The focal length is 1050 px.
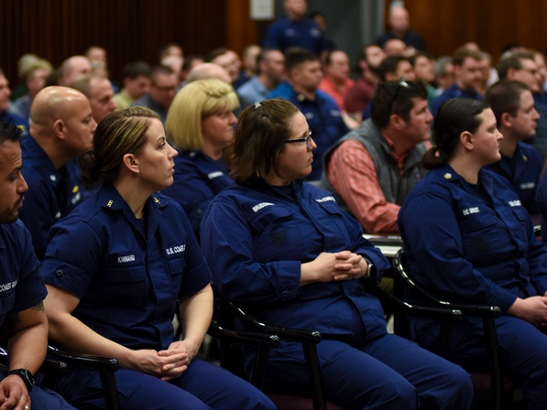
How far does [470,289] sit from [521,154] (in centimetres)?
170

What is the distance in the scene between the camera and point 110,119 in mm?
2977

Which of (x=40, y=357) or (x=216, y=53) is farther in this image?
(x=216, y=53)

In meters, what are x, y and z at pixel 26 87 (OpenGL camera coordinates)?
(-2.35, 1.12, -9.89)

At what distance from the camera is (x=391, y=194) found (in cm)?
451

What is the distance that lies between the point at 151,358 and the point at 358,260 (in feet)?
2.53

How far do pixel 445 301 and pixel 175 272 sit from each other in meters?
0.97

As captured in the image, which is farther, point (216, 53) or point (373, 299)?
point (216, 53)

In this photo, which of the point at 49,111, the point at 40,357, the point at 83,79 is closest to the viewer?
the point at 40,357

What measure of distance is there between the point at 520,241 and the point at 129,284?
1.41 meters

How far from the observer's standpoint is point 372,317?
3.24m

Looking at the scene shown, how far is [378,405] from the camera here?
115 inches

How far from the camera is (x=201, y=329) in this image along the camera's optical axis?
2942mm

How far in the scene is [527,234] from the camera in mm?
3592

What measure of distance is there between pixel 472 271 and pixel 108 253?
1.21 meters

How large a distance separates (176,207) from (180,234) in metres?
0.10

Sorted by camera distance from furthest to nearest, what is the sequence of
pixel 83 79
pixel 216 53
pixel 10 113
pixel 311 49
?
1. pixel 311 49
2. pixel 216 53
3. pixel 10 113
4. pixel 83 79

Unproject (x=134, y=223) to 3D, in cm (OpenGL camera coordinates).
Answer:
(-38, -5, -289)

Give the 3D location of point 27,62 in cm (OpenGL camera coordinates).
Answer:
(-238, 138, -1010)

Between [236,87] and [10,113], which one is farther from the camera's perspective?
[236,87]

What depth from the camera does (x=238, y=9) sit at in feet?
45.7

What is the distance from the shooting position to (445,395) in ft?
9.95

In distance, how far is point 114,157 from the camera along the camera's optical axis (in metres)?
2.93
